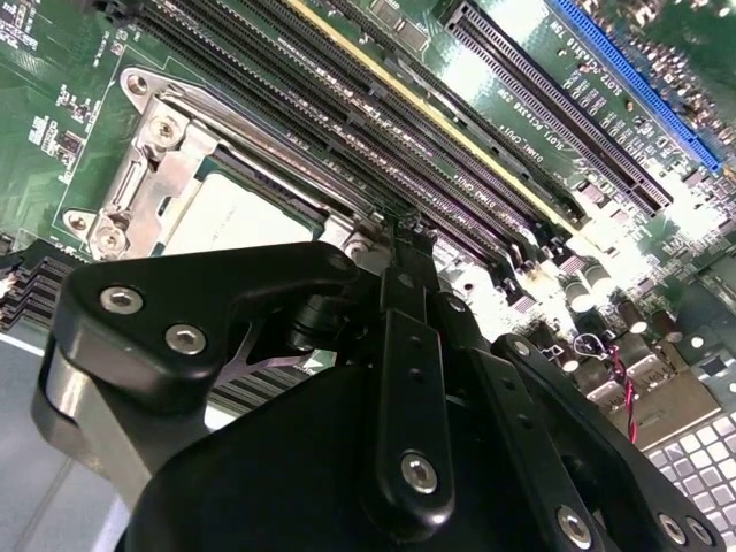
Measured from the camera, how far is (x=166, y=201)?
0.143 m

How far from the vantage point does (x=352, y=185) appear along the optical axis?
14.6cm

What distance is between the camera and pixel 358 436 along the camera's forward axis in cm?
7.4

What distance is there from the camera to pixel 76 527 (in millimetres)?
153

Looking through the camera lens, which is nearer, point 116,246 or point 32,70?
point 32,70

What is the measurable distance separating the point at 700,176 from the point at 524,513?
0.431 feet

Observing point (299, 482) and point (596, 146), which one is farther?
point (596, 146)

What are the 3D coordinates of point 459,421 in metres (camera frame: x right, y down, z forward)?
(0.018, 0.029, 0.089)

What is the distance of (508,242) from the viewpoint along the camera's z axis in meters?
0.154

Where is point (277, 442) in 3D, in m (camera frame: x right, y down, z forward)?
(-0.013, 0.025, 0.068)

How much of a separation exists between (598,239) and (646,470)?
91 millimetres

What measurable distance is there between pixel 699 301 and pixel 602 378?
1.79 inches

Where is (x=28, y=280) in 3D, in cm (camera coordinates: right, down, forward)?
(-11.7, 0.3, 15.6)

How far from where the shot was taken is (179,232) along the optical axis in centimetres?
14.9

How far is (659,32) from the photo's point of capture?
0.080 metres

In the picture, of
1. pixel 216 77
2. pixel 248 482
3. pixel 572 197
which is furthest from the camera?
pixel 572 197

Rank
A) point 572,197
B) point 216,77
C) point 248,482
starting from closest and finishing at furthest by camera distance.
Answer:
point 248,482 → point 216,77 → point 572,197

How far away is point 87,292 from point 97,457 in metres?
0.026

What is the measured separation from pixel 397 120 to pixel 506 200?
0.044 meters

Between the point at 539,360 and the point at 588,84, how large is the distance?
3.12 inches

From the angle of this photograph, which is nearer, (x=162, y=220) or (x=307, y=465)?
(x=307, y=465)

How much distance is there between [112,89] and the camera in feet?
0.426

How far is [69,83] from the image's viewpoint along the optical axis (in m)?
0.129
